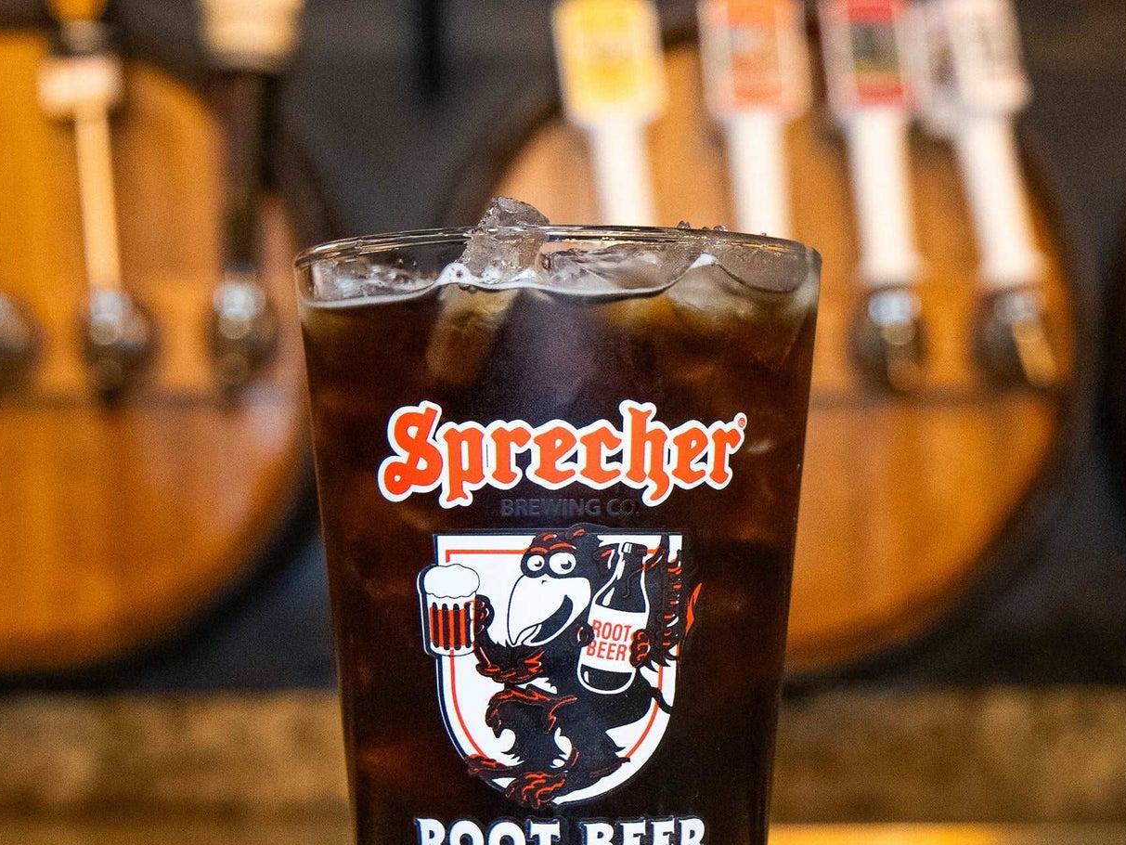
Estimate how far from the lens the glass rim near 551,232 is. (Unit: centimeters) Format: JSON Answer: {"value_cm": 40.5}
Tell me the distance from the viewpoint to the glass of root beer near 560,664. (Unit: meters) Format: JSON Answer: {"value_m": 0.404}
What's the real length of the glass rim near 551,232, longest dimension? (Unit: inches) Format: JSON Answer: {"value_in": 3.4}
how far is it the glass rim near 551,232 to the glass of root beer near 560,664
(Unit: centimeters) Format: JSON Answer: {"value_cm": 7.0}
